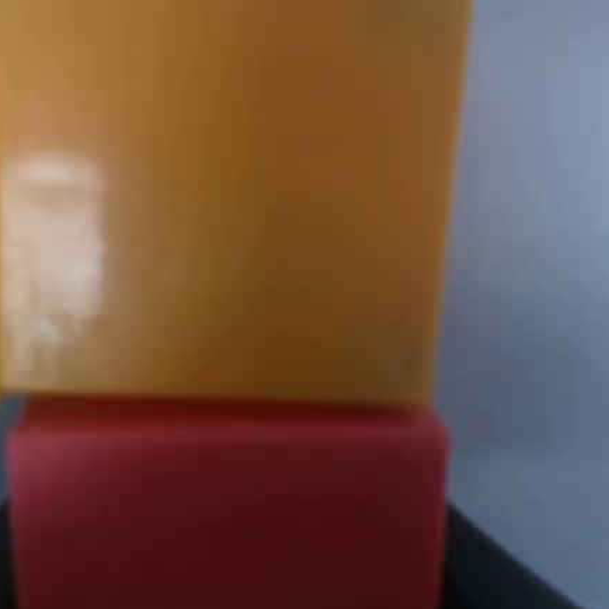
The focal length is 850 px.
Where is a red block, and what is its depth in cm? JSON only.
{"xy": [167, 515], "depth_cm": 8.8}
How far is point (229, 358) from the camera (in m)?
0.08
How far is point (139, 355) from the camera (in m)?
0.08
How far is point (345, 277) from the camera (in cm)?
8.2
